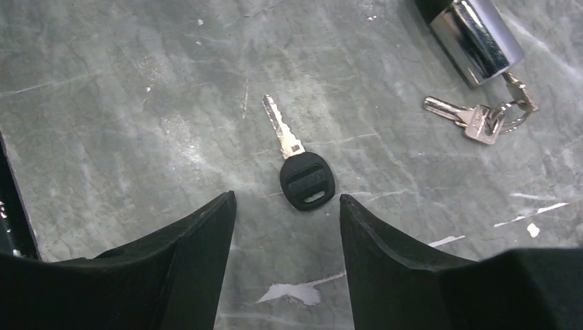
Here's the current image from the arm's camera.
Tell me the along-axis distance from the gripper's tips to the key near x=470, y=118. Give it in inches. Approximately 1.4 inches.
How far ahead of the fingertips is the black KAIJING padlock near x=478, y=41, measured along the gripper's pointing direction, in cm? Approximately 5.0 centimeters.
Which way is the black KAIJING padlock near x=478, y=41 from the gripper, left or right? Right.
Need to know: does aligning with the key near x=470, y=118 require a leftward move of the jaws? No.
